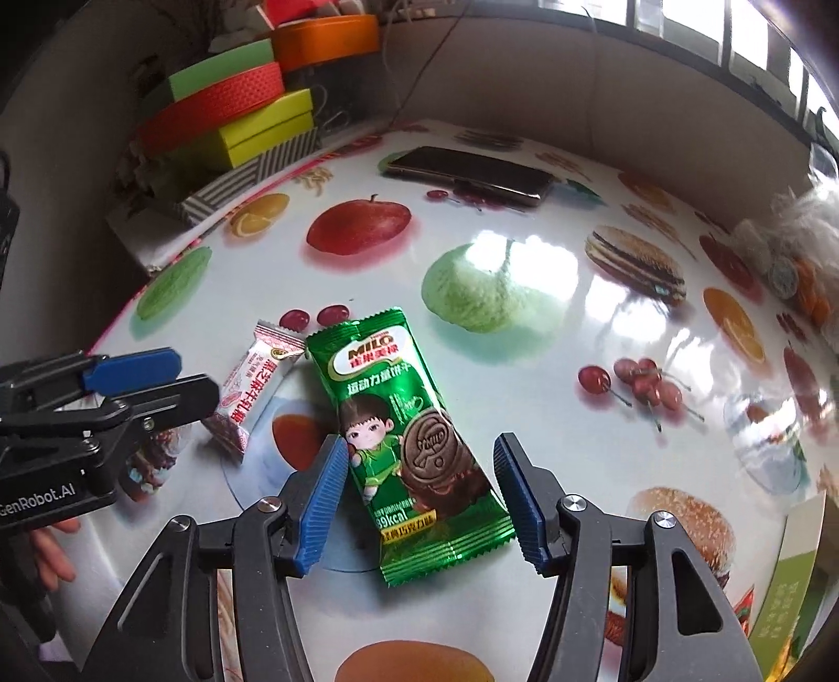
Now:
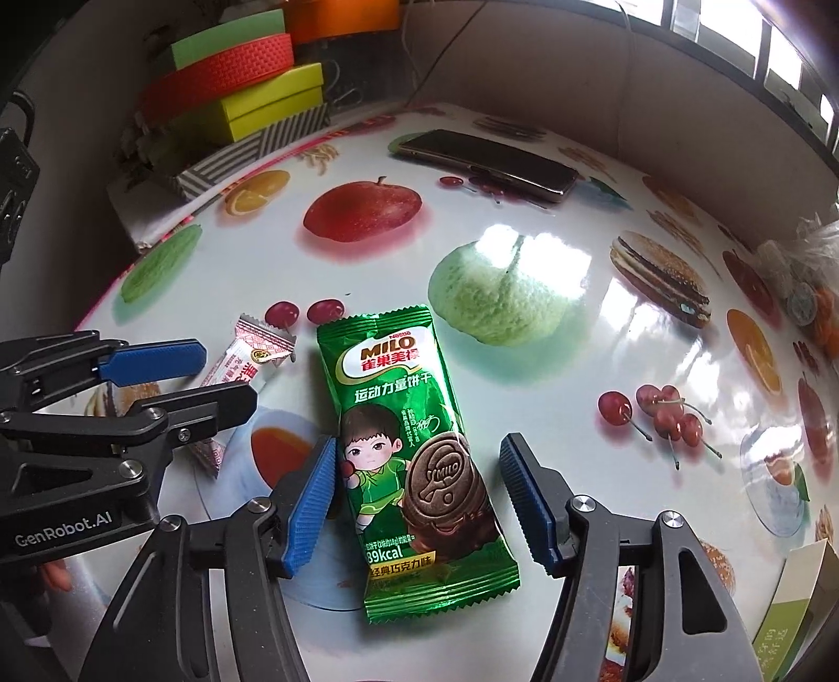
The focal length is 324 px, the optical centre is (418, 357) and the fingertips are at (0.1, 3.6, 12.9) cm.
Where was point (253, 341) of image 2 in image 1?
[271, 341]
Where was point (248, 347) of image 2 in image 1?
[268, 346]
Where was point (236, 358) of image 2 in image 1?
[257, 355]
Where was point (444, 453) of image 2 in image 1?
[430, 425]
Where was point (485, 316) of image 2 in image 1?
[472, 308]
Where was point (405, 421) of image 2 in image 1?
[393, 404]
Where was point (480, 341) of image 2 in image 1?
[468, 330]
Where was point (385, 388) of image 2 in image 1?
[373, 380]
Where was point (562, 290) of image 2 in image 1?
[539, 282]
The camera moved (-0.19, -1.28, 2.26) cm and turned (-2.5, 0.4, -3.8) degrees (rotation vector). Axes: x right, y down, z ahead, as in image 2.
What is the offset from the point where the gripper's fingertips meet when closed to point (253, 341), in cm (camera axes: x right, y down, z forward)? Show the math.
In image 1: (271, 341)
Lens distortion: small
Corrected for the turn = (271, 341) rotated by (2.5, -0.4, 3.8) degrees = (270, 317)
Parallax in y = 317 - 341 = -24 px
Pixels from centre = 317 - 357 = -40 px
Depth = (focal length · move down - pixels from centre · move ahead) / parallax = (324 · (-1.28) - (-40) · 2.26) / (-24) = (-414.72 - (-90.4)) / (-24) = -324.32 / (-24) = 13.5 cm
Right of the camera ≈ -7.6 cm
Down from the camera ≈ -0.7 cm
From the fingertips = (right, down, depth) - fingertips = (-7.6, -0.7, 13.5) - (0.1, 3.6, 12.9) = (-7.7, -4.3, 0.6) cm
Between the fingers? no
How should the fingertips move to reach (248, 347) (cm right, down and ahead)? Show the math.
In image 1: (268, 346)
Lens distortion: noticeable, but triangulation still works here
Corrected for the turn = (268, 346) rotated by (2.5, -0.4, 3.8) degrees = (266, 322)
Parallax in y = 322 - 347 = -25 px
Pixels from centre = 322 - 357 = -35 px
Depth = (focal length · move down - pixels from centre · move ahead) / parallax = (324 · (-1.28) - (-35) · 2.26) / (-25) = (-414.72 - (-79.1)) / (-25) = -335.62 / (-25) = 13.4 cm
Right of the camera ≈ -7.8 cm
Down from the camera ≈ -0.4 cm
From the fingertips = (right, down, depth) - fingertips = (-7.8, -0.4, 13.4) - (0.1, 3.6, 12.9) = (-7.9, -4.0, 0.5) cm
Between the fingers? no
